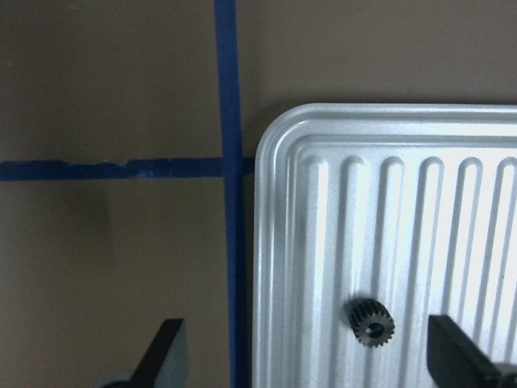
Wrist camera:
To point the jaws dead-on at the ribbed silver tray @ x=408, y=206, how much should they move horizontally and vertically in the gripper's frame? Right 57mm, then up 40mm
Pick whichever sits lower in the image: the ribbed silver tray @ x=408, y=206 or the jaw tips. The jaw tips
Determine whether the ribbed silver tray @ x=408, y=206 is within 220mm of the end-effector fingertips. Yes
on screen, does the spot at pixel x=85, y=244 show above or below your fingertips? Above
